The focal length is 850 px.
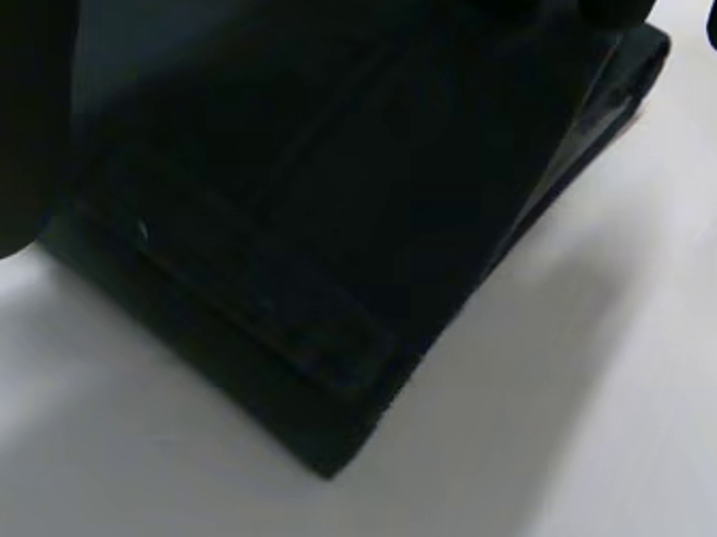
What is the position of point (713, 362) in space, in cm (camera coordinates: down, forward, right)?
(2.3, 19.9, 8.5)

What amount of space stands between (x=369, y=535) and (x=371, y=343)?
31 millimetres

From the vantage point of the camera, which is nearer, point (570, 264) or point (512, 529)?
point (512, 529)

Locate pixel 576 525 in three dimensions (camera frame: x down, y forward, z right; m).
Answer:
(0.046, 0.152, 0.039)

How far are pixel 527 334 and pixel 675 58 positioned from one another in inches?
7.58

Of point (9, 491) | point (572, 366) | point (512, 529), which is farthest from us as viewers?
point (572, 366)

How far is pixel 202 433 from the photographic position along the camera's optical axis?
13.7 cm

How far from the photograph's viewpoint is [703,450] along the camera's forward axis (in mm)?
178

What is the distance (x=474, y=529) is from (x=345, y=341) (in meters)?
0.041

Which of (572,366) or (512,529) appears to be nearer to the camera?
(512,529)

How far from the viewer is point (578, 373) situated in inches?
7.06

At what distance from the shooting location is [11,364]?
0.434 ft

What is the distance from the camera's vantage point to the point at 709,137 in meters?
0.283

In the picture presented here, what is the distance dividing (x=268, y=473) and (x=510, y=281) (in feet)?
0.257

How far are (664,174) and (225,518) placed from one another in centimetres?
17.9

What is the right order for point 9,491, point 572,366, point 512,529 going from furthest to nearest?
point 572,366
point 512,529
point 9,491

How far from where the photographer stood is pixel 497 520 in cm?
14.7

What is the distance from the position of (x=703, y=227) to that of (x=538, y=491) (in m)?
0.121

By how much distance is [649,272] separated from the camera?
214mm

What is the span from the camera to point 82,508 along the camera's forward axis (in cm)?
12.2

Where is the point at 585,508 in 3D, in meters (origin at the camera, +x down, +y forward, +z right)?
(0.044, 0.156, 0.042)

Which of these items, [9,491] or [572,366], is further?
[572,366]

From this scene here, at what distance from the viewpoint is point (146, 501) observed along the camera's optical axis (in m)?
0.126
